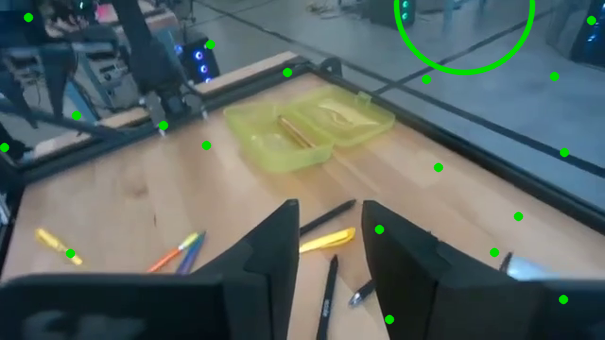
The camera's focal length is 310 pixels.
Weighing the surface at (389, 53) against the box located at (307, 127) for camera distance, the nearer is the box located at (307, 127).
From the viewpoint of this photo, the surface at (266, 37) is 398 centimeters away.
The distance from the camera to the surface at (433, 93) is 239 centimeters.
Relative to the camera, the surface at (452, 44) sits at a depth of 300 centimeters.
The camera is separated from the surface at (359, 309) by 35 centimeters.
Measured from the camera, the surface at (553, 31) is 257 centimeters away.
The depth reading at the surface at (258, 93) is 81 centimeters.
